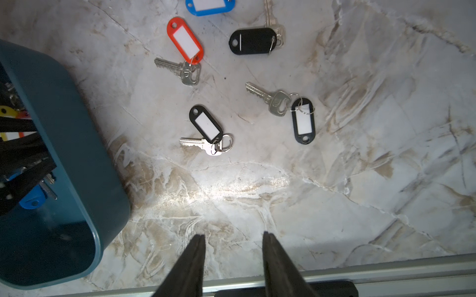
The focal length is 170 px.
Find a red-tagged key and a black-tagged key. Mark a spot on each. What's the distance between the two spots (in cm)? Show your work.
Red-tagged key: pixel (179, 32), depth ≈ 17.6 cm
Black-tagged key: pixel (250, 41), depth ≈ 17.1 cm
Offset in the image plane ≈ 7.5 cm
Depth offset = 17.6 - 17.1 = 0.5 cm
Total distance = √(offset in the image plane² + depth offset²) = √(7.5² + 0.5²) = 7.5 cm
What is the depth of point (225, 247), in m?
0.233
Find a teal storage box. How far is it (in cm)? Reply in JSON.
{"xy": [57, 237], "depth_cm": 24.0}
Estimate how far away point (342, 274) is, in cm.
22.5
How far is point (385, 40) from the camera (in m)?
0.164
